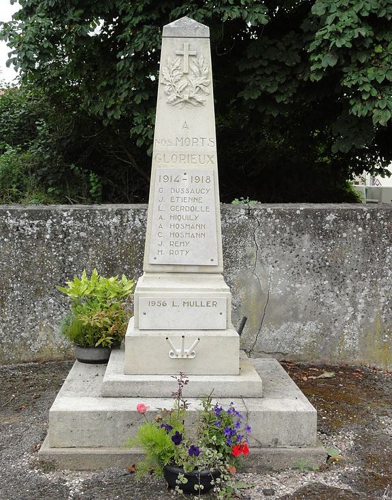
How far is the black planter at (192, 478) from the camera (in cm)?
331.1
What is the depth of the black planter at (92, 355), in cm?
472.7
